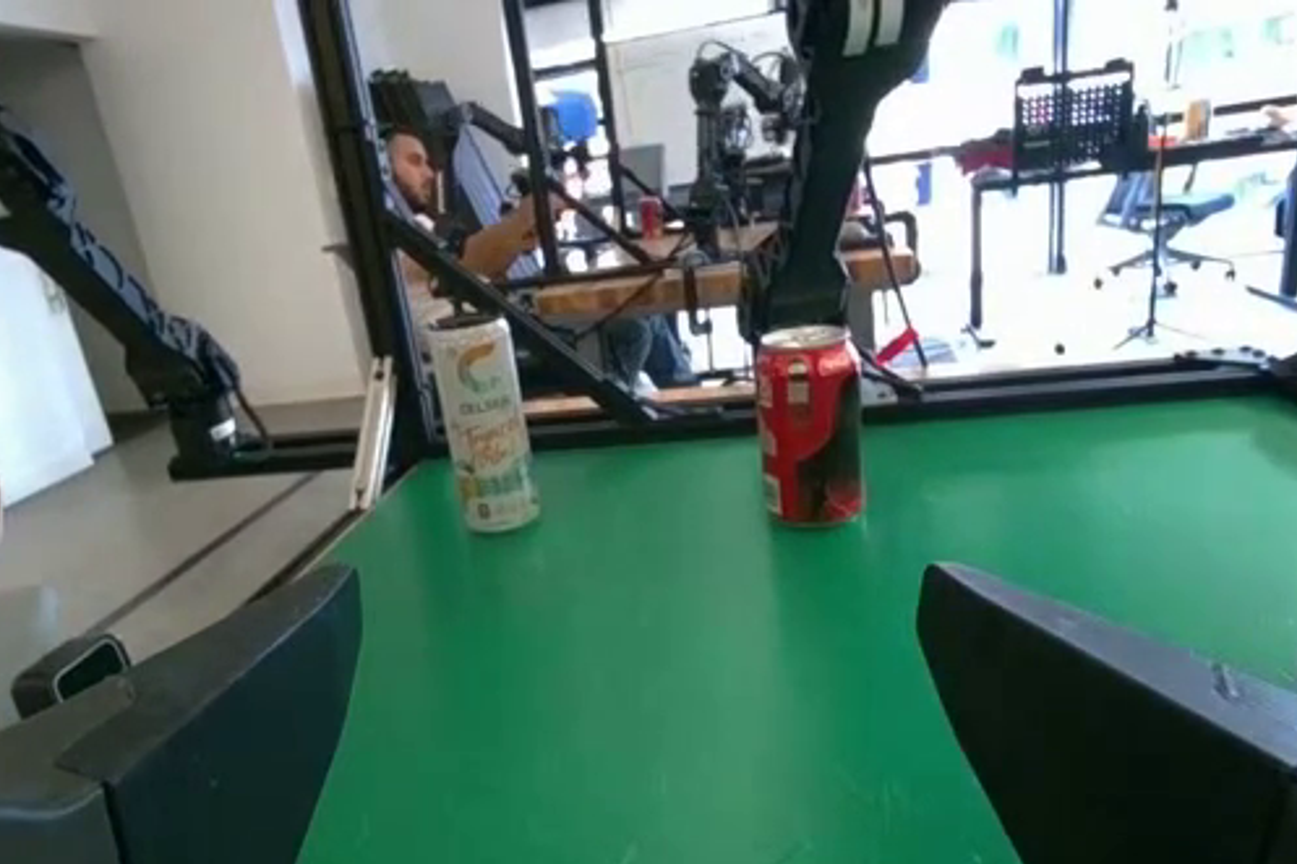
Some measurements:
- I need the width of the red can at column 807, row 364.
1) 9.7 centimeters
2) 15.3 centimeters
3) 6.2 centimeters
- 3
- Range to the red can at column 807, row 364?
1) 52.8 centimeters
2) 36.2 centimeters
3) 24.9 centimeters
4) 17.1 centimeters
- 1
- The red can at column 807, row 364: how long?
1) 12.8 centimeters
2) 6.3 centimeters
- 1
